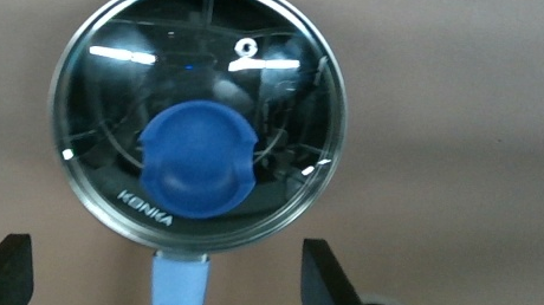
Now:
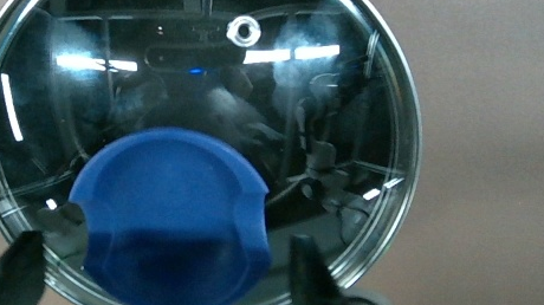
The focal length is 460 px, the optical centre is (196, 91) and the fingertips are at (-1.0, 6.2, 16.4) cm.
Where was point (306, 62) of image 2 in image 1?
[281, 70]
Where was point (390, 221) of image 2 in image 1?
[318, 187]
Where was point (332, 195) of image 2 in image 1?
[282, 168]
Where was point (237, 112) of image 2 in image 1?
[237, 97]
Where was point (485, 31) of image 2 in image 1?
[398, 60]
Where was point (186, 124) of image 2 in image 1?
[212, 99]
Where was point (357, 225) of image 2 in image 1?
[296, 190]
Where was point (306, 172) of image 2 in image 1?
[267, 149]
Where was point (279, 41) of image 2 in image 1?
[266, 55]
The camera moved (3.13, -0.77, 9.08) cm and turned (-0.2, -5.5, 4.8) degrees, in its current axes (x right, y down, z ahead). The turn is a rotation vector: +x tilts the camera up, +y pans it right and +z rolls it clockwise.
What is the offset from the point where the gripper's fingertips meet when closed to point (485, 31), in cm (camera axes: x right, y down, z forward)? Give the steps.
In image 1: (398, 60)
Lens distortion: small
With the camera's turn undone = (398, 60) rotated by (0.2, 5.5, -4.8) degrees = (450, 37)
Shift in x = 450 - 485 = -35 px
Pixels from centre = 450 - 196 = 254 px
Depth = (focal length * move right - pixels from centre * move ahead) / shift = (460 * 3.13 - 254 * 9.08) / (-35) = (1439.8 - 2306.32) / (-35) = -866.52 / (-35) = 24.8 cm
Right of the camera ~ 15.7 cm
Down from the camera ~ -3.3 cm
From the fingertips = (right, down, depth) - fingertips = (15.7, -3.3, 24.8) - (-1.0, 6.2, 16.4) = (16.7, -9.5, 8.4) cm
Would closing now pinch that exact spot? no
